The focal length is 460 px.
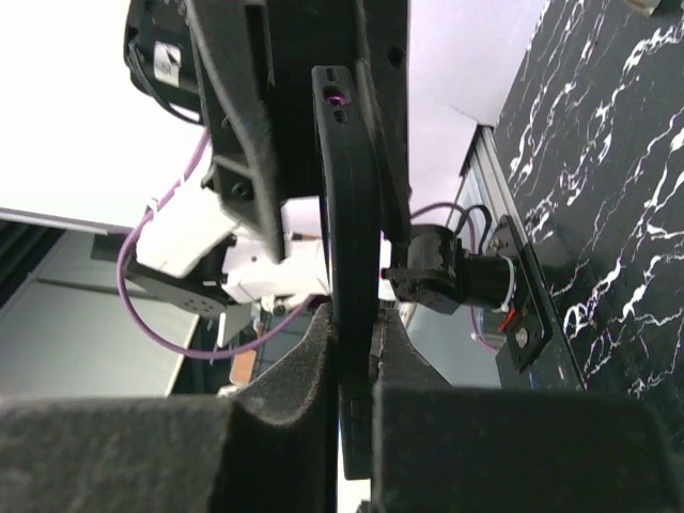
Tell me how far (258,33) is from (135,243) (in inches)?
15.59

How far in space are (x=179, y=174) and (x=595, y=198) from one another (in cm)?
65.2

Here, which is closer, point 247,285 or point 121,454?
point 121,454

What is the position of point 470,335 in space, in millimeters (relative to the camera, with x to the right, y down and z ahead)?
(175, 106, 614)

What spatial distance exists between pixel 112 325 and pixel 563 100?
10.382 ft

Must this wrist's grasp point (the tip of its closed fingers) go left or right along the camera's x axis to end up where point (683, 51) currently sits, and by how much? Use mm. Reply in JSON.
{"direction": "right", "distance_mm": 234}

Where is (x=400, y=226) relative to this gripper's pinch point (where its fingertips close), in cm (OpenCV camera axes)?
(1.4, -3.0, 1.1)

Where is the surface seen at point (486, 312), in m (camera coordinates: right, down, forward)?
(0.190, 0.073, 0.590)

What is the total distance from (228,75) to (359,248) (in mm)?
99

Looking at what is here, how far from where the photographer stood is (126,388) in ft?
9.328

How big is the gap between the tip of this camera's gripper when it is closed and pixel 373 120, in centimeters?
7.1

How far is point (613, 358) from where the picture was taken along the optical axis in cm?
32.7

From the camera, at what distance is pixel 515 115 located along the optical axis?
0.599 m

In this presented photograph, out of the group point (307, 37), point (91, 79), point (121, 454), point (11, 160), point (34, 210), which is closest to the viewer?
point (121, 454)

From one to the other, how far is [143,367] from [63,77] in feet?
8.393

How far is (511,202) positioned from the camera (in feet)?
1.869

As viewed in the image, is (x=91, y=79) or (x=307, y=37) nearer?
(x=307, y=37)

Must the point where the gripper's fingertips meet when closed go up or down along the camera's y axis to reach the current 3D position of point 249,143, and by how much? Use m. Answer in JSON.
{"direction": "up", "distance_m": 0.058}

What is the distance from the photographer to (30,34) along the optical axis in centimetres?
66.4

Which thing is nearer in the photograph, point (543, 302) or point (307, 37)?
point (307, 37)

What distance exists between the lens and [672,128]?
0.992 feet

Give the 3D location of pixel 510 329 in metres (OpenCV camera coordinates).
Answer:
(0.188, 0.082, 0.501)

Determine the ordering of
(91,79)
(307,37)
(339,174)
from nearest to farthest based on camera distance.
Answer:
(339,174) → (307,37) → (91,79)

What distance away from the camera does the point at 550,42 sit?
1.719 ft

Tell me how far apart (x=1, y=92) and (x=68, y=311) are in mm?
2731

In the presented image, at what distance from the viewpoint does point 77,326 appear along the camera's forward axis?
9.943 feet

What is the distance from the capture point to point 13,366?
9.240 feet
